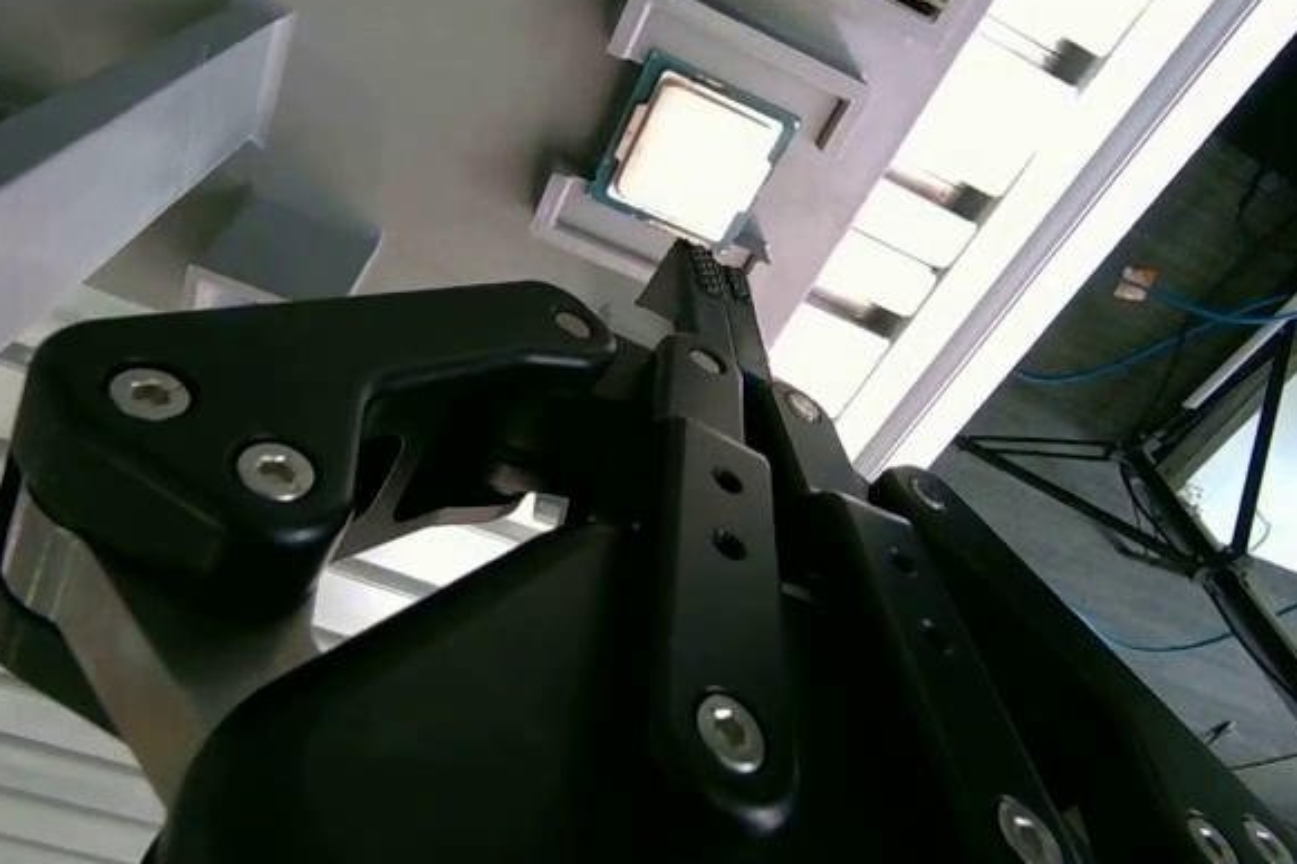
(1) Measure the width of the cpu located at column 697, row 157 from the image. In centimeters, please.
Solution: Approx. 3.6 centimetres.
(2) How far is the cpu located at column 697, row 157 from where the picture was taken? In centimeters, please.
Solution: Approx. 20.2 centimetres.
